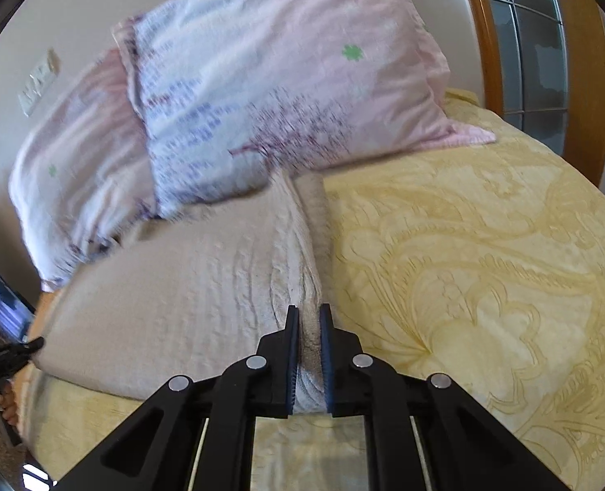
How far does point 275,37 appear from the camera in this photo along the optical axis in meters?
0.205

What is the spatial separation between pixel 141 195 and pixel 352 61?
1.119 feet

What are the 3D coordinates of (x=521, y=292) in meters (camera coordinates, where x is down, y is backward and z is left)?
(0.030, -0.115, -0.141)

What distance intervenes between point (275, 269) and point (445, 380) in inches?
4.93

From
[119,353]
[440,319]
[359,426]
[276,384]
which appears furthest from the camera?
[119,353]

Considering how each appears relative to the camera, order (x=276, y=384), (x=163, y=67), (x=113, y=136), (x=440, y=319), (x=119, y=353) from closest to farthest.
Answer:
(x=276, y=384)
(x=440, y=319)
(x=119, y=353)
(x=163, y=67)
(x=113, y=136)

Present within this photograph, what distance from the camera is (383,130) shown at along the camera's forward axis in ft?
0.799

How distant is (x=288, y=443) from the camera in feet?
0.334

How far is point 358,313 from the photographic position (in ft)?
0.504

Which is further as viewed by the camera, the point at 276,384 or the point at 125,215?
the point at 125,215

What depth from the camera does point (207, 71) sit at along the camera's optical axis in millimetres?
231

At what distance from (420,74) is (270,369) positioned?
0.337m

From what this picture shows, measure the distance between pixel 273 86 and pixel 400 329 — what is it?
25.1 centimetres

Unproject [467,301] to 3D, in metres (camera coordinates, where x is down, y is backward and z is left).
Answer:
(0.034, -0.128, -0.100)

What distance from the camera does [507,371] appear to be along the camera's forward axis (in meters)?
0.088

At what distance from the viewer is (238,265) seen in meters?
0.180

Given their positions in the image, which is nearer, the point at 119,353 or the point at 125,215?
the point at 119,353

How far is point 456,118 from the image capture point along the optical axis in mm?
298

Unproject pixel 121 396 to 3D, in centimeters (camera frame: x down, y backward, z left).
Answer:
(12.0, -13.5, 14.7)

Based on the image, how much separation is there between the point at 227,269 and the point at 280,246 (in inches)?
1.72

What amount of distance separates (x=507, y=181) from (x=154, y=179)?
461 millimetres

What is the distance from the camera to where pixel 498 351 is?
98 millimetres

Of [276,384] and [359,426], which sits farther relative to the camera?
[359,426]
